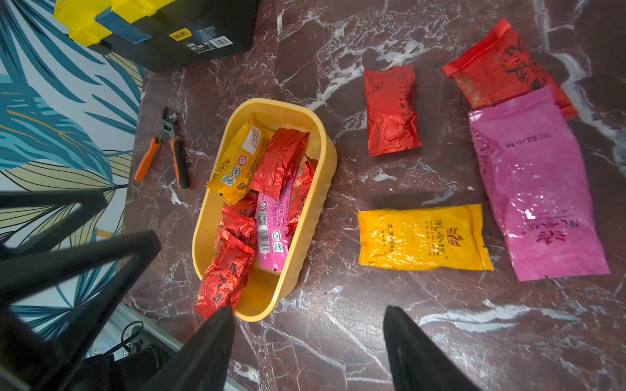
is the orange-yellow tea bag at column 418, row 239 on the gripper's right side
yes
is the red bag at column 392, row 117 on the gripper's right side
yes
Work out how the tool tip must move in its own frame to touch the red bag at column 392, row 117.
The hand-frame displacement from the fingertips to the red bag at column 392, row 117 is 89 millimeters right, 50 millimeters up and 180 millimeters forward.
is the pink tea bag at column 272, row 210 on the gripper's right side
no
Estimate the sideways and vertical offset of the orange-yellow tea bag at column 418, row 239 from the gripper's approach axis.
Move the gripper 104 millimeters right and 42 millimeters down.
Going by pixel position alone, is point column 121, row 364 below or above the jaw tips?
In the photo, point column 121, row 364 is below the jaw tips.
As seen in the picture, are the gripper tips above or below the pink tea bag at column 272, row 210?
The gripper tips appear below the pink tea bag at column 272, row 210 in the picture.
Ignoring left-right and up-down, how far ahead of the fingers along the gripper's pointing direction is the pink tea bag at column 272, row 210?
184 millimeters forward.
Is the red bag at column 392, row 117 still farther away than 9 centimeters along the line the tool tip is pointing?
yes
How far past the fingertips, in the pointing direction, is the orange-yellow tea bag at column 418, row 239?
It's 105 millimeters.
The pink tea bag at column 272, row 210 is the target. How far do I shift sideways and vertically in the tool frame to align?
The alignment correction needed for the pink tea bag at column 272, row 210 in the gripper's own frame is 47 millimeters left and 61 millimeters down.
